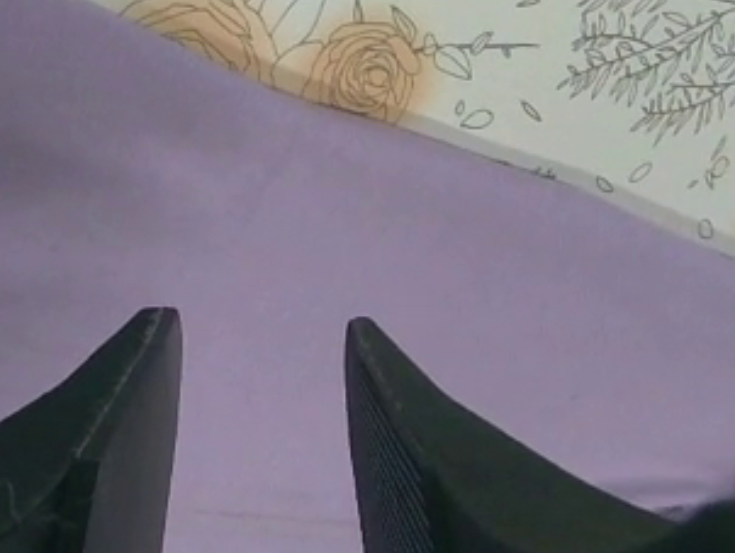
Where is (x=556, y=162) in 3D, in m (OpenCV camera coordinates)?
(0.046, -0.028, 0.239)

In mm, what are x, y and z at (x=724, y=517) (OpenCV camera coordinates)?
(13, 9, 36)

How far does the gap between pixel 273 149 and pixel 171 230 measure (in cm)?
2.6

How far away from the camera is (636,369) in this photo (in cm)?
29.1

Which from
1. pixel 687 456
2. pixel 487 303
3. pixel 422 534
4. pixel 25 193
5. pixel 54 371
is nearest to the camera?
pixel 422 534

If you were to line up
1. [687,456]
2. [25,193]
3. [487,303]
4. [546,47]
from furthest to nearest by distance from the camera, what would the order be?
[687,456]
[487,303]
[546,47]
[25,193]

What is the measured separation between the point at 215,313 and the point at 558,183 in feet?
0.302

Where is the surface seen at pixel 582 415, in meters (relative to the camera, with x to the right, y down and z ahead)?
(0.062, 0.040, 0.290)

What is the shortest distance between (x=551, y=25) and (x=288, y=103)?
68mm

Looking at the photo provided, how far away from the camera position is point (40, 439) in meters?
0.089

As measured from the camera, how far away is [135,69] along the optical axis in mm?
166

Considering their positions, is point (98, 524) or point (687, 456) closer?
point (98, 524)

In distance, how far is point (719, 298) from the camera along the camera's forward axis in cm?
28.7

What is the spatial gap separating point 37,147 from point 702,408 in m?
0.231

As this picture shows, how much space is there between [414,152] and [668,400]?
0.457 ft

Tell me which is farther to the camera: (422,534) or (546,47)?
(546,47)

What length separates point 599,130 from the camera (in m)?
0.242

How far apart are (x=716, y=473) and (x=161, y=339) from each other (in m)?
0.263

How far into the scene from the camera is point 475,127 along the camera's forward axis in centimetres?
22.0

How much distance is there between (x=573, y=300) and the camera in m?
0.265

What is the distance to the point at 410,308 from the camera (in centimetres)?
23.7

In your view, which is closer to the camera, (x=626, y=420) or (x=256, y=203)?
(x=256, y=203)

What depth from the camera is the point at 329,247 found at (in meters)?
0.214
